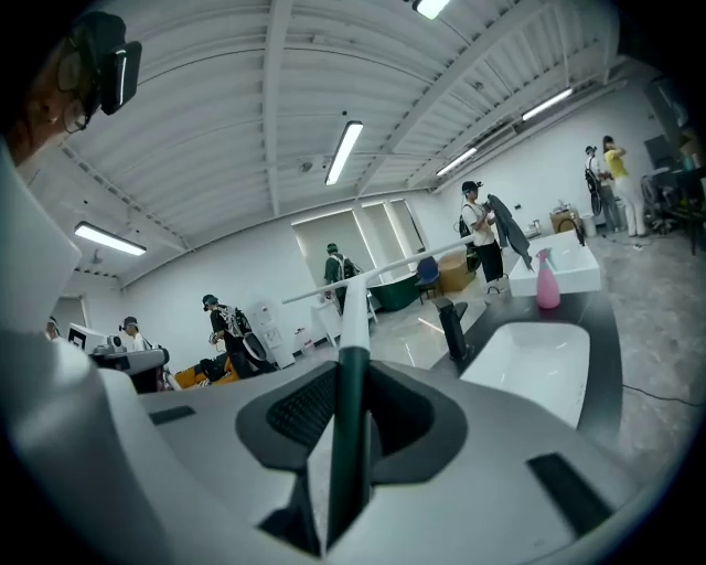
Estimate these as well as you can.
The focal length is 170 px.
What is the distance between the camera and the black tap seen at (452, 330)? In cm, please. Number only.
41

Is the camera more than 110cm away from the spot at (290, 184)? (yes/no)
Yes.

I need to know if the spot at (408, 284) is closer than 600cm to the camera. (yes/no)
Yes.

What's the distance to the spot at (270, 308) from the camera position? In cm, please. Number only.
298

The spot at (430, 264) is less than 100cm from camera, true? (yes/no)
No.

